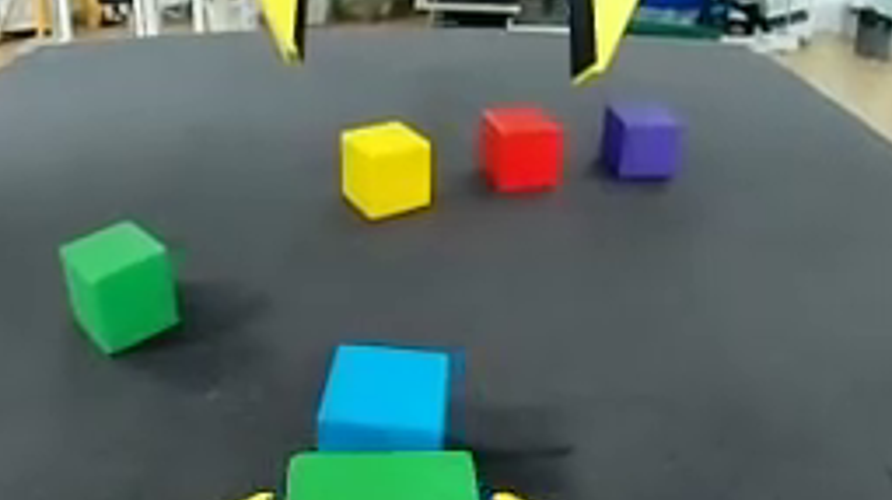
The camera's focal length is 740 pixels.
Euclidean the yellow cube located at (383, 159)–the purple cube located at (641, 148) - 13 centimeters
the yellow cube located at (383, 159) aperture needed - 4 centimeters
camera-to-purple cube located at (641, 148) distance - 35 centimeters
